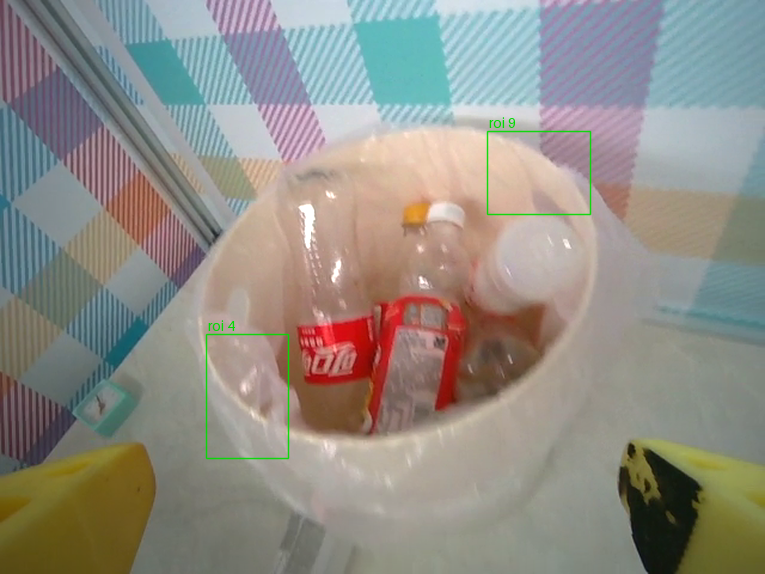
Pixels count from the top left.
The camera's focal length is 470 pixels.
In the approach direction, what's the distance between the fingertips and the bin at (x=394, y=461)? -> 9.9 centimeters
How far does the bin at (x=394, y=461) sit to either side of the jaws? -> 0.7 centimeters to the right
